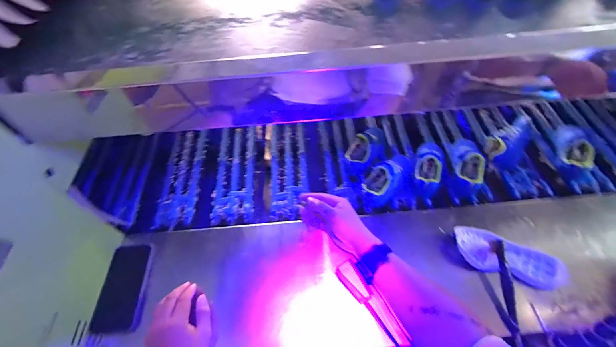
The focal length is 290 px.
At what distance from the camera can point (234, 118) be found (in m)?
0.799

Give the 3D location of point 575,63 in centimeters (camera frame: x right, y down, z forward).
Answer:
(58.0, -23.7, 62.3)

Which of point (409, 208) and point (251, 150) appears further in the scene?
point (251, 150)

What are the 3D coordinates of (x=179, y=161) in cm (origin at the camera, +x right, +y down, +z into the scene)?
(-34.2, -3.1, 76.6)

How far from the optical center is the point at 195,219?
67.3 centimetres

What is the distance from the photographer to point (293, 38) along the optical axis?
1.399ft

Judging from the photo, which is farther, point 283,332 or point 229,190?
point 229,190

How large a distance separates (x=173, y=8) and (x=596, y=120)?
3.465ft

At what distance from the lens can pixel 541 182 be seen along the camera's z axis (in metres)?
0.678

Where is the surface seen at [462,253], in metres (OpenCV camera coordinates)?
(0.291, 0.150, 0.540)

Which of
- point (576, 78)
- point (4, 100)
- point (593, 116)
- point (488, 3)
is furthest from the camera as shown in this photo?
point (593, 116)

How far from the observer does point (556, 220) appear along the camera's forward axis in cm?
59.5

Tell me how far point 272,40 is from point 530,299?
24.43 inches

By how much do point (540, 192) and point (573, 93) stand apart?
0.258 meters

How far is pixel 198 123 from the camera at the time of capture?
0.768 m

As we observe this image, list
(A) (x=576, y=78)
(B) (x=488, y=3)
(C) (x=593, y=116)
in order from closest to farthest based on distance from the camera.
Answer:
(B) (x=488, y=3) → (A) (x=576, y=78) → (C) (x=593, y=116)

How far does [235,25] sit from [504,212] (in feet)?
2.077

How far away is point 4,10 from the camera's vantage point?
41.7 cm

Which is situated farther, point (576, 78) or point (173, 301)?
point (576, 78)

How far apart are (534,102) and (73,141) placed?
3.350 feet

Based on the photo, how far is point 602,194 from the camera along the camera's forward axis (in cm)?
63.5

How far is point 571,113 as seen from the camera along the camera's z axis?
2.498 ft

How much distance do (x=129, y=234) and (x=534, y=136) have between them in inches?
40.43
